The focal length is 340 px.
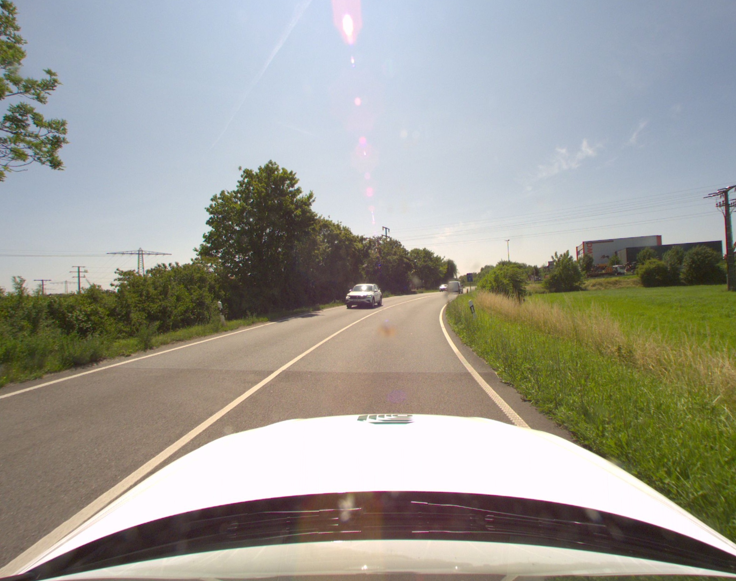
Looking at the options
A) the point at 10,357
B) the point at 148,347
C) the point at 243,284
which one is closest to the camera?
the point at 10,357

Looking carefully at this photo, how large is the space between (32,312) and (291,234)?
12765 mm

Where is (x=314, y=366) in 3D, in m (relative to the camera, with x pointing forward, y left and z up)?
(6.71, 1.05, -1.46)

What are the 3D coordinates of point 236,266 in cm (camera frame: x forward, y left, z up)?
(1795, 690, 122)

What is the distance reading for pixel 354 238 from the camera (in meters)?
32.0

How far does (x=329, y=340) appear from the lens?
973 cm

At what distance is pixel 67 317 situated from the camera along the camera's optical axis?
9.10 m

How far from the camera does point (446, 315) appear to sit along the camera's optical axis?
1639 centimetres

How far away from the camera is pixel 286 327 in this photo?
1280 centimetres

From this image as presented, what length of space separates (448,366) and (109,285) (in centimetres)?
1129

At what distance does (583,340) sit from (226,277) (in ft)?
48.6

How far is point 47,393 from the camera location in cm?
507

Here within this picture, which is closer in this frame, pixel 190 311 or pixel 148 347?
pixel 148 347

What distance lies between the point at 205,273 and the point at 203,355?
8.32 metres

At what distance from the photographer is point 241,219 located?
871 inches

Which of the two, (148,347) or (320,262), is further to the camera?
(320,262)

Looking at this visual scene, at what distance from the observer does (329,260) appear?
3015 centimetres

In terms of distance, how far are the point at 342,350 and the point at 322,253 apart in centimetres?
2013

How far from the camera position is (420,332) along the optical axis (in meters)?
11.3

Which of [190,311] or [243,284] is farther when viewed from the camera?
[243,284]

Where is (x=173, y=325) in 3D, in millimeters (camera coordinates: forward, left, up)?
(12343, 6931, -1208)

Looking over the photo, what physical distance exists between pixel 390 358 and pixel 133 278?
954 centimetres

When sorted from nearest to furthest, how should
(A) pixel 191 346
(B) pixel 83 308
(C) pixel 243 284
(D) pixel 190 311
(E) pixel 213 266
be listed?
(A) pixel 191 346 → (B) pixel 83 308 → (D) pixel 190 311 → (E) pixel 213 266 → (C) pixel 243 284
